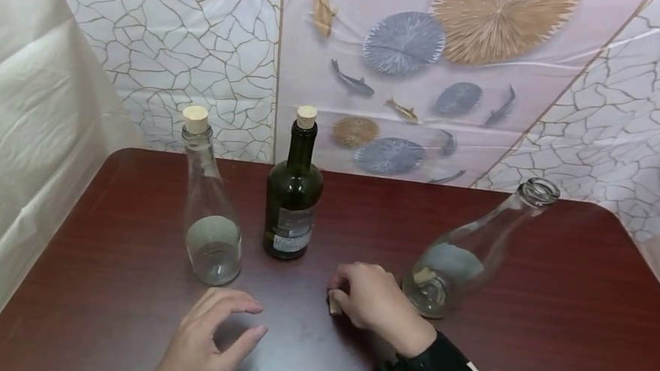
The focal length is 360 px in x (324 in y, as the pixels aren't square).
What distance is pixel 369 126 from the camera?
610mm

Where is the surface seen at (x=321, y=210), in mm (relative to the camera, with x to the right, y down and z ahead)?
(-17, 51, 685)

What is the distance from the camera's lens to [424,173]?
2.376ft

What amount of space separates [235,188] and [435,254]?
431 mm

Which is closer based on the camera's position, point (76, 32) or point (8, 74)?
point (8, 74)

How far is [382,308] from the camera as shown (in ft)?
1.463

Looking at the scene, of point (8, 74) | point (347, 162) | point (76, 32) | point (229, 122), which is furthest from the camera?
point (347, 162)

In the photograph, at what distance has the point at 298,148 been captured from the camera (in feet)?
1.354

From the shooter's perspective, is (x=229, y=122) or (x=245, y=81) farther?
(x=229, y=122)

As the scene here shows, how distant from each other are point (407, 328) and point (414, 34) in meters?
0.386

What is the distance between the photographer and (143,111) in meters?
0.595

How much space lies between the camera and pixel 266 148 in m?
0.694

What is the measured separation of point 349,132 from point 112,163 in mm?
483

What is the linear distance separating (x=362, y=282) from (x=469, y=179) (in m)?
0.387

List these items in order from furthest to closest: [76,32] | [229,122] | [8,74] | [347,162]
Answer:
1. [347,162]
2. [229,122]
3. [76,32]
4. [8,74]

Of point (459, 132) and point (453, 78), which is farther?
point (459, 132)

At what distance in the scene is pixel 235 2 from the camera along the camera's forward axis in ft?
1.405

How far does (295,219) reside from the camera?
488 mm

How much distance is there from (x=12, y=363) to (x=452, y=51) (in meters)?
0.718

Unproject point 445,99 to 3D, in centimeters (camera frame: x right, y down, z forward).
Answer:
(16.6, -14.0, 54.7)

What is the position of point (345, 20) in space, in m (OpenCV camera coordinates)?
(0.019, -0.228, 0.445)

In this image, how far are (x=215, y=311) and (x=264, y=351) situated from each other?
14.8 cm

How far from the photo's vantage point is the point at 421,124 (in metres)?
0.592
